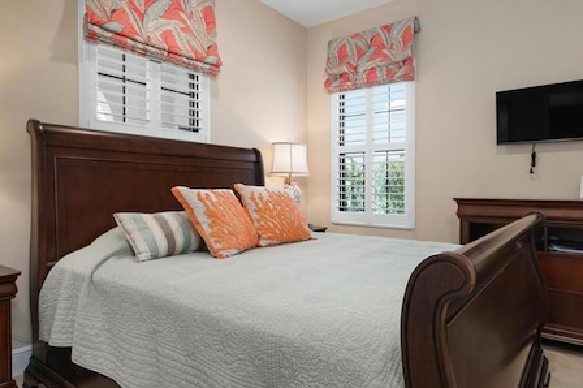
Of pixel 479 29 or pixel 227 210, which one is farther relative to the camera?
pixel 479 29

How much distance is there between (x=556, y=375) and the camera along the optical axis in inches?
78.2

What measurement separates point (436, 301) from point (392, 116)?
303 centimetres

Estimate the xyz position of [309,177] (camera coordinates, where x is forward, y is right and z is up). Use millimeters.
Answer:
(4151, 217, 188)

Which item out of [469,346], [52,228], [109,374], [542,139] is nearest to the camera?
[469,346]

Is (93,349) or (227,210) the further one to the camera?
(227,210)

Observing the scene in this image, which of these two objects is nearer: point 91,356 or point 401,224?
point 91,356

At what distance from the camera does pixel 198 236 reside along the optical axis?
7.23 ft

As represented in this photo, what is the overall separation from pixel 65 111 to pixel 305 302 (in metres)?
2.06

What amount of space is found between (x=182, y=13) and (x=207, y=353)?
8.43 ft

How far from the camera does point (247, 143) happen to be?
3.53 metres

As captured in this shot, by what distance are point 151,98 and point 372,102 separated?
2.02m

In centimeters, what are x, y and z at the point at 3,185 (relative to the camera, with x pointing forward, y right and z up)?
(221, -156, 5)

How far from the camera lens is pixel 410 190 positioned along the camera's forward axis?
11.1 ft

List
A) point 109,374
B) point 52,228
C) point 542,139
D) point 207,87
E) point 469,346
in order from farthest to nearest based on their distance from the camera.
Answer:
point 207,87 > point 542,139 > point 52,228 > point 109,374 > point 469,346

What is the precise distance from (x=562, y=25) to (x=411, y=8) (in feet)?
4.22

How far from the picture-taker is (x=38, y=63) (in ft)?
7.58

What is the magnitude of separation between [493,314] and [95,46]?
2712 mm

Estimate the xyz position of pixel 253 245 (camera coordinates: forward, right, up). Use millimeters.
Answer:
(2238, -216, -303)

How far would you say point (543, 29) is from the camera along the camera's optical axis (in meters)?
2.63

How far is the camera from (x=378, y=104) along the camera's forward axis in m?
3.59

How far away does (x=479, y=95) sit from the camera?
2959mm

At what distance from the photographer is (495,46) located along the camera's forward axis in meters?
2.87
